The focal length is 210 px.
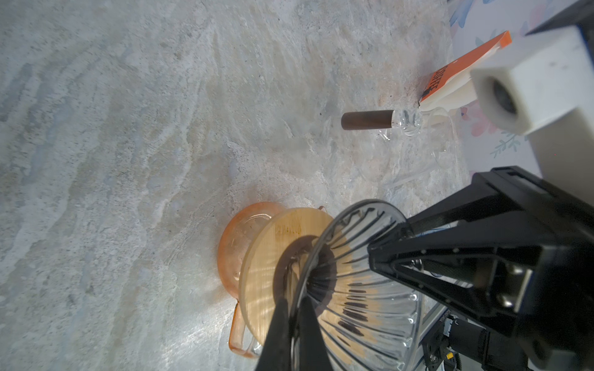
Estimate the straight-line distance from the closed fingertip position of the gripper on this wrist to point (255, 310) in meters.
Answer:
0.052

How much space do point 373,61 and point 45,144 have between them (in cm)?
44.2

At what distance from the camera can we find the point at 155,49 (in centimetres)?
19.6

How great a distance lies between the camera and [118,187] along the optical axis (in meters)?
0.177

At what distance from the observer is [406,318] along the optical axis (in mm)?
151

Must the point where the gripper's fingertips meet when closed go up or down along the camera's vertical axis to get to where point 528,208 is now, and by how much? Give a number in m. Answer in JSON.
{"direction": "up", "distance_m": 0.041}

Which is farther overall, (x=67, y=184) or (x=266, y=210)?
(x=266, y=210)

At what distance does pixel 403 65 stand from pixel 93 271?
563 millimetres

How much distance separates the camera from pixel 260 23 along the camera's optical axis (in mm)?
257

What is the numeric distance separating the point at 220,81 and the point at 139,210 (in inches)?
5.74

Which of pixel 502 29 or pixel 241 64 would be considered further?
pixel 502 29

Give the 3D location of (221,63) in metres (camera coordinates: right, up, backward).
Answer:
(-0.078, 0.130, -0.229)

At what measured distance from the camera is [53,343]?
0.502 feet

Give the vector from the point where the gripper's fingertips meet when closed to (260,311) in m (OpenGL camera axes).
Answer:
(-0.020, -0.024, -0.042)

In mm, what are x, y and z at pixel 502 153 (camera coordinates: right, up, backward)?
(577, 93, -570)

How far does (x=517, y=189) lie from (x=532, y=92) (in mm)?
68

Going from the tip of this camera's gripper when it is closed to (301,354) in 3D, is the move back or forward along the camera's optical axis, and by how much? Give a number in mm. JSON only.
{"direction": "back", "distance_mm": 30}

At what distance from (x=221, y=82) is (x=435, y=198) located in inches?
19.71

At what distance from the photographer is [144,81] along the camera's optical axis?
19.1 cm

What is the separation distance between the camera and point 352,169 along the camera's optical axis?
1.101ft

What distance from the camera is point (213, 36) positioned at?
226mm

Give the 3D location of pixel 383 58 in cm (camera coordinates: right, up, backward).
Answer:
(17.3, 23.4, -39.6)

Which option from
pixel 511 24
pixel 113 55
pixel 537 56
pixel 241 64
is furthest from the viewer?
pixel 511 24

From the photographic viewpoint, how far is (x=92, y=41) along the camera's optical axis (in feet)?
0.566

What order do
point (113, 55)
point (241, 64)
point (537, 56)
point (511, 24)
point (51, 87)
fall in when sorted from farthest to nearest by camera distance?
point (511, 24)
point (241, 64)
point (113, 55)
point (51, 87)
point (537, 56)

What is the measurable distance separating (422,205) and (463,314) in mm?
375

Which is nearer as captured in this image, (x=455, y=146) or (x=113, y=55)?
(x=113, y=55)
